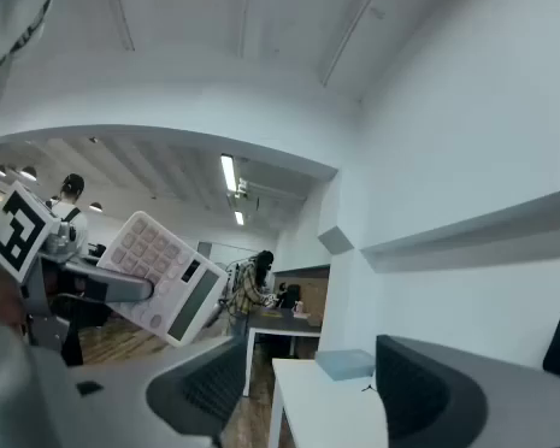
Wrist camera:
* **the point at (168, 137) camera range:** 1.45 m
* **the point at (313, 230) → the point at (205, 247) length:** 3.64 m
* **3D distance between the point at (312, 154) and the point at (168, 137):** 1.26 m
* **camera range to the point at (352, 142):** 1.56 m
